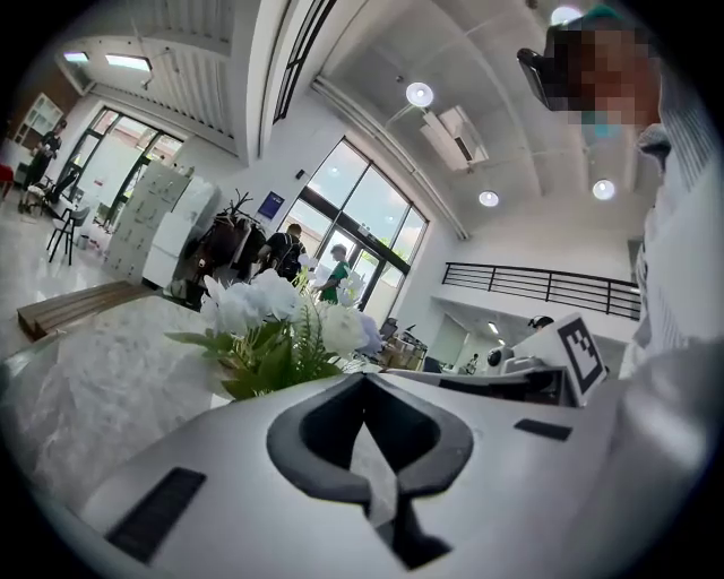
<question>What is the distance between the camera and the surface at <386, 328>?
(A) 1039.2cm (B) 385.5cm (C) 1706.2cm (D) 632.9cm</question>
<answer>(B) 385.5cm</answer>
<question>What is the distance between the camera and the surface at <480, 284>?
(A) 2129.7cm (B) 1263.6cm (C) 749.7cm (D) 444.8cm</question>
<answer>(D) 444.8cm</answer>
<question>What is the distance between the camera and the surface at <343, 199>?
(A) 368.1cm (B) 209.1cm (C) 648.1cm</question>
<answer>(A) 368.1cm</answer>
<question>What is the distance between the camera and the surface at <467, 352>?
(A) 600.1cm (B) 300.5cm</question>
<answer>(A) 600.1cm</answer>
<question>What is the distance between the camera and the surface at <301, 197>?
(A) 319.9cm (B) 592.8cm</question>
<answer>(A) 319.9cm</answer>
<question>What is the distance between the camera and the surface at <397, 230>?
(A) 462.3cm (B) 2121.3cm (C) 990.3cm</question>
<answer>(A) 462.3cm</answer>
